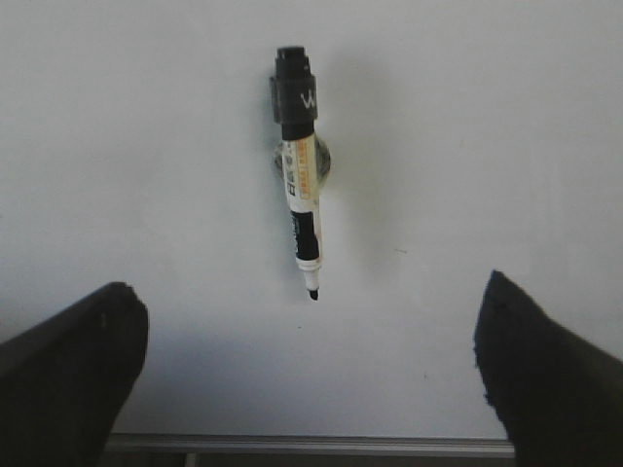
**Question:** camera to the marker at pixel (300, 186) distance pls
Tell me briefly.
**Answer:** The depth is 224 mm.

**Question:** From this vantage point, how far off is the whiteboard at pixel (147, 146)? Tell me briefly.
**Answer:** Approximately 265 mm.

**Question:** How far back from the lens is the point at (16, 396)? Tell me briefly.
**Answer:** Its depth is about 66 mm.

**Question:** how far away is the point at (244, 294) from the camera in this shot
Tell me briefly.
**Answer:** 303 mm, roughly.

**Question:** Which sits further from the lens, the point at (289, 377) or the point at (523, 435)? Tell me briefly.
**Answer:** The point at (289, 377), I'd say.

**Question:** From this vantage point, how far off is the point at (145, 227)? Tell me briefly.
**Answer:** Roughly 286 mm.

